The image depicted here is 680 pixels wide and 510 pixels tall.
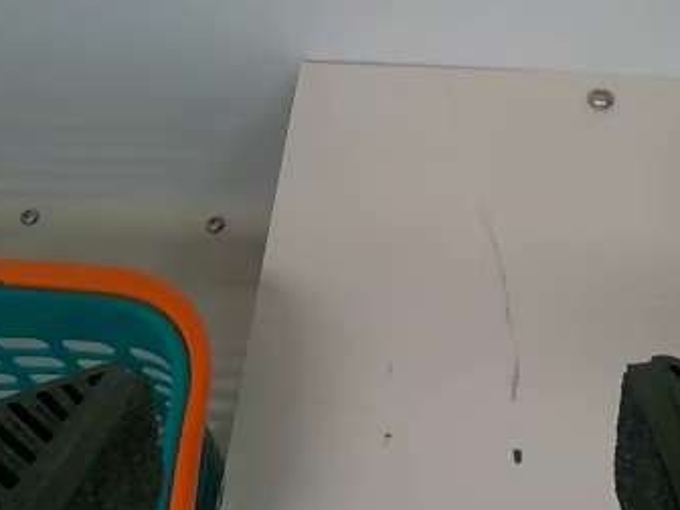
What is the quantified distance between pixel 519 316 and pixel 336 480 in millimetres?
114

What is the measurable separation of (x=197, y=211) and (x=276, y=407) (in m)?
0.26

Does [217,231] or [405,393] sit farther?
[217,231]

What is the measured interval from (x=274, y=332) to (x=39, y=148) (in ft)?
0.90

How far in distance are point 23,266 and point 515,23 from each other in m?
0.27

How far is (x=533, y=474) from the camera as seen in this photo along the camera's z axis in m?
0.33

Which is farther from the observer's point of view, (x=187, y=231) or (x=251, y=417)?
(x=187, y=231)

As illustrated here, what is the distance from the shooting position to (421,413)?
35.2 centimetres

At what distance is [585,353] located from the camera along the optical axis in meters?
0.36

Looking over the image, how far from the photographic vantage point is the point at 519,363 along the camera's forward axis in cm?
35.7

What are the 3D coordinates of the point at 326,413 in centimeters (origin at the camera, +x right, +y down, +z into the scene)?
(-0.5, 7.2, 35.8)

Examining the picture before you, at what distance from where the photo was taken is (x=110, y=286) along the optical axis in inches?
13.80

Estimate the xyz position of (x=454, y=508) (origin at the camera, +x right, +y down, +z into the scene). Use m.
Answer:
(0.049, 0.109, 0.328)

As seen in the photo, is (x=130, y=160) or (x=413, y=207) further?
(x=130, y=160)

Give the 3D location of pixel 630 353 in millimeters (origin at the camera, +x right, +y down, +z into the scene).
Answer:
(136, 46, 354)

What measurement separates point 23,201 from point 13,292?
274 millimetres

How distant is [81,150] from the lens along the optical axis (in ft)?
1.85

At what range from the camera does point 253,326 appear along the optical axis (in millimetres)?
385

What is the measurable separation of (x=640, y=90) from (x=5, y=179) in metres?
0.44

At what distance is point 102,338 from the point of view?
38.0cm

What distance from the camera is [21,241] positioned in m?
0.60

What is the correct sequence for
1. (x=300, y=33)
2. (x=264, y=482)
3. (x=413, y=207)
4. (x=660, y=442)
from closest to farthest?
(x=660, y=442) → (x=264, y=482) → (x=413, y=207) → (x=300, y=33)

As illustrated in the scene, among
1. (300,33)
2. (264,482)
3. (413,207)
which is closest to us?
(264,482)
